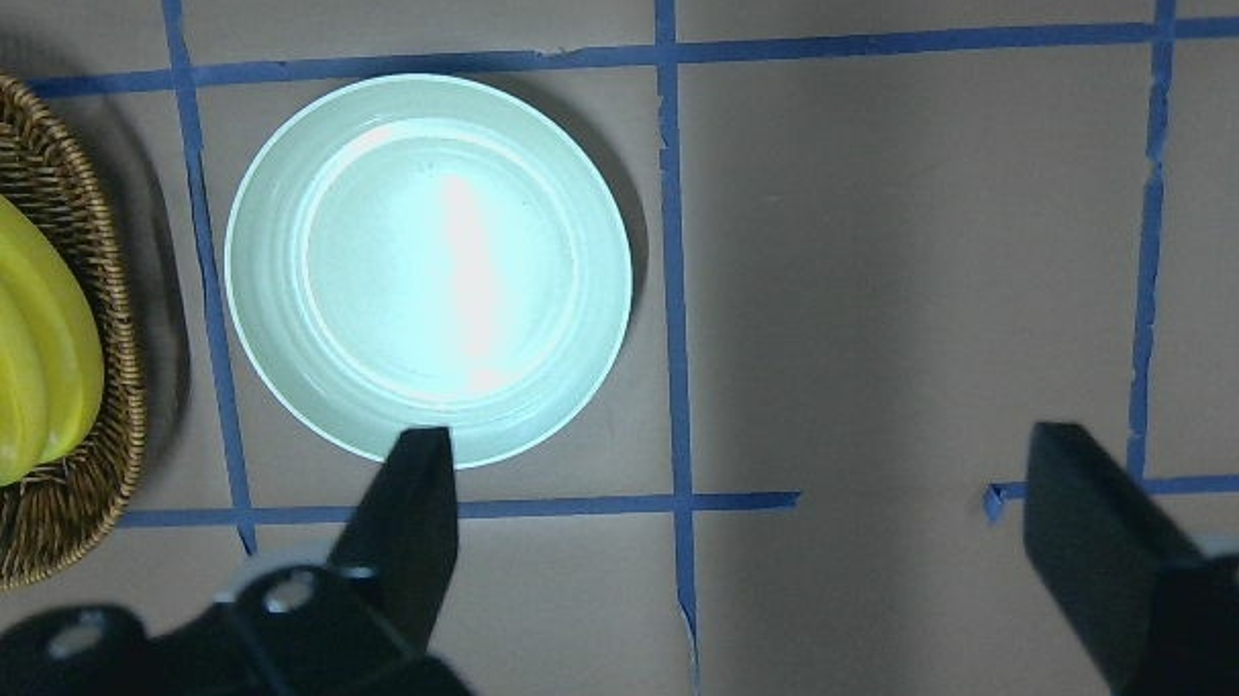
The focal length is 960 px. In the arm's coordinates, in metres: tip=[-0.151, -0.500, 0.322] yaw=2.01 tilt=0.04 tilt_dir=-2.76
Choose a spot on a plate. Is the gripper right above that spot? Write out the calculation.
Plate: at (429, 252)
Going straight down, the gripper lands at: (706, 190)
Error right in the picture: about -0.139 m
Error up in the picture: about -0.028 m
Picture right, in the arm's axes = (cos(yaw), sin(yaw)) = (cos(2.01), sin(2.01)) = (-0.425, 0.905)
Picture up, in the arm's axes = (-sin(yaw), cos(yaw)) = (-0.905, -0.425)
Move = error right * picture right + error up * picture up = -0.139 * (-0.425, 0.905) + (-0.028) * (-0.905, -0.425) = (0.084, -0.114) m
Goal = tip + move = (-0.151, -0.500) + (0.084, -0.114) = (-0.067, -0.614) m
Length of the move = sqrt(0.084^2 + (-0.114)^2) = 0.142 m
Lined up (within 0.02 m)? 0.142 >= 0.02, so no
